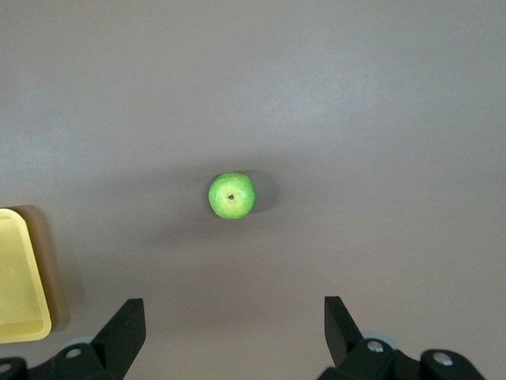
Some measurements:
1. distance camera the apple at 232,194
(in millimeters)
482 millimeters
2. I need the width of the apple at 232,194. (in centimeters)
7 centimeters
